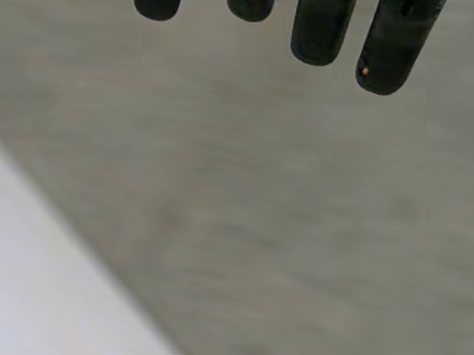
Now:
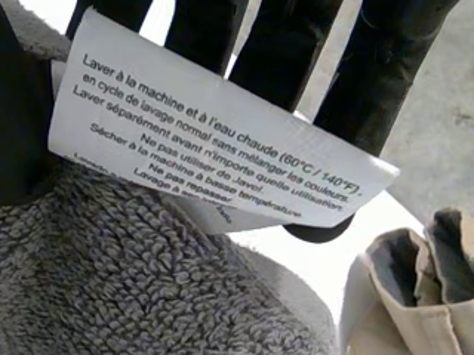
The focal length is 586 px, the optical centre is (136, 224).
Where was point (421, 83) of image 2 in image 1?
out of view
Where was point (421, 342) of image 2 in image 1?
out of view
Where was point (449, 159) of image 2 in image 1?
out of view
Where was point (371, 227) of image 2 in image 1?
out of view
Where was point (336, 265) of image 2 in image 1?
out of view
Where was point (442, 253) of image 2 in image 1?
out of view
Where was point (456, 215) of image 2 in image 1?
out of view
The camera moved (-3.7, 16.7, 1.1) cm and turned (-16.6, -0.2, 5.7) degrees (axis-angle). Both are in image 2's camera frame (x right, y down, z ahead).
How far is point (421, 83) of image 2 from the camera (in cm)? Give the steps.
In image 1: out of view, so can't triangulate
Depth by eye ≈ 60.2 cm
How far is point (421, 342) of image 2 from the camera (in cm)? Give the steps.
In image 1: out of view, so can't triangulate
Depth by eye ≈ 25.9 cm
